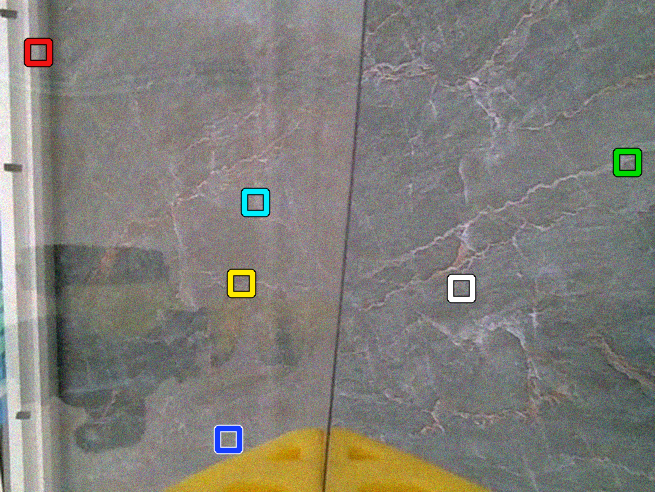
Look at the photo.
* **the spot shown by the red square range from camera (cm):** 28.2
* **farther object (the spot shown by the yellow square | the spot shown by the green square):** spot shown by the yellow square
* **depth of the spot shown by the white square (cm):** 15.3
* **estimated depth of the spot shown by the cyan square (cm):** 20.2
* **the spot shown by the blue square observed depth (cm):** 21.5
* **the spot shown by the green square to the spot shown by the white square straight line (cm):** 5.6
